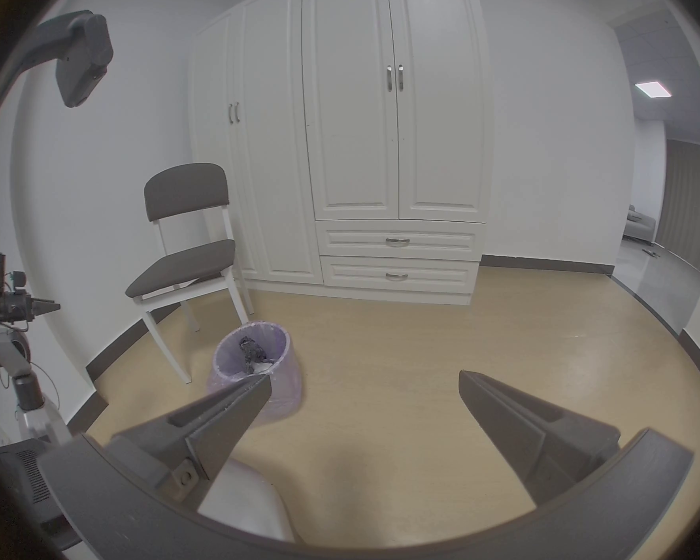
- From the camera's point of view, which is nearer: the spot at 238,185 or the spot at 504,195?
- the spot at 238,185
- Is the separation between the spot at 355,439 and the camera under 1 m? (yes/no)
- yes
- Is it the case that the spot at 319,181 lies farther from the camera than the spot at 240,246? (yes/no)
- no
- What depth does the camera see the spot at 294,147 at in metres? No need to be exact.
- ~0.82 m
- i need the depth for the spot at 536,302
Use metres. No need to be exact.
- ~0.93 m
- Estimate the distance that separates the spot at 355,439 and the spot at 504,195. Use metres. No need to be exact.
- ~1.60 m
